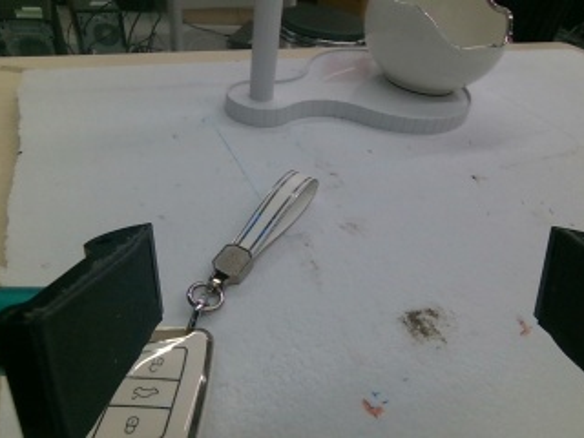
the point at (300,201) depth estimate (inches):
9.2
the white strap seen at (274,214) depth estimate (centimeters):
21.8
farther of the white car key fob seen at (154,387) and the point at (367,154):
point at (367,154)
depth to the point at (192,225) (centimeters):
22.8
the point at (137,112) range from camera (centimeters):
31.6
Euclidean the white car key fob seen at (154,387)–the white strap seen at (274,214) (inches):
4.1
